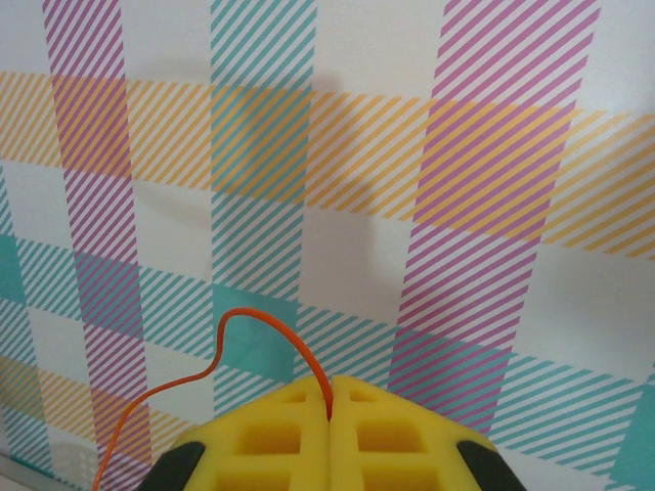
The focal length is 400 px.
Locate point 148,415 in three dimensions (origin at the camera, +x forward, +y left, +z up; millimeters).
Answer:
(460, 200, -195)

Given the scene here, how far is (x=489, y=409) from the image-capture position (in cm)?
32.1

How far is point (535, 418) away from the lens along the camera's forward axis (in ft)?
1.02

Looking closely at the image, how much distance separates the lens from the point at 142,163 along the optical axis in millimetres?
365

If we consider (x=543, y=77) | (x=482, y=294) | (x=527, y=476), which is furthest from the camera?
(x=527, y=476)

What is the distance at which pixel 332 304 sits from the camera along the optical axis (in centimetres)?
34.1

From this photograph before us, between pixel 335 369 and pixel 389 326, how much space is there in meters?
0.07

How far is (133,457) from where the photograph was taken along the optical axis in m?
0.49

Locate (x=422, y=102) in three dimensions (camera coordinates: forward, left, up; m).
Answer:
(0.275, -0.068, 0.099)

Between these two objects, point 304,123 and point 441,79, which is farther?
point 304,123

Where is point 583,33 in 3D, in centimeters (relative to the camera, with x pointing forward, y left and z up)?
(23.6, -15.5, 12.7)

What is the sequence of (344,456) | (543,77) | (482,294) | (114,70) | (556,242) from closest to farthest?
(344,456), (543,77), (556,242), (482,294), (114,70)

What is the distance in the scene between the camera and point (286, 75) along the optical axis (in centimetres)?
30.0

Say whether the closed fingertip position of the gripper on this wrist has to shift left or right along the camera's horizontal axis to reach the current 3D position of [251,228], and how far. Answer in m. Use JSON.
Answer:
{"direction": "left", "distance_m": 0.063}

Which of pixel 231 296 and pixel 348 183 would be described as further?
pixel 231 296

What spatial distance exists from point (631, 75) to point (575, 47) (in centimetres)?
3.6

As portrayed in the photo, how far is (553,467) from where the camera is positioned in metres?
0.32

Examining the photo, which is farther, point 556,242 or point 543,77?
point 556,242

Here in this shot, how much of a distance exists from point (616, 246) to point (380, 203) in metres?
0.16

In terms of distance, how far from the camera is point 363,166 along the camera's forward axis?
300 millimetres

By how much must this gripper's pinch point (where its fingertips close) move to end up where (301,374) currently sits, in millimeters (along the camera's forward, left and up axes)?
(279, 21, -83)

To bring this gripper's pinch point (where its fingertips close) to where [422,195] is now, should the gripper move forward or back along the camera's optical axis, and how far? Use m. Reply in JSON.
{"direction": "forward", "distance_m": 0.200}

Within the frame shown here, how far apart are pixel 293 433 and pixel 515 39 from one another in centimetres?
27.0

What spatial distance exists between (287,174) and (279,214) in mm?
34

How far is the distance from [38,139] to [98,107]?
9.0cm

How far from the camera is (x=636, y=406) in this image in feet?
0.93

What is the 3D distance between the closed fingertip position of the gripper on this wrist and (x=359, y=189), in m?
0.23
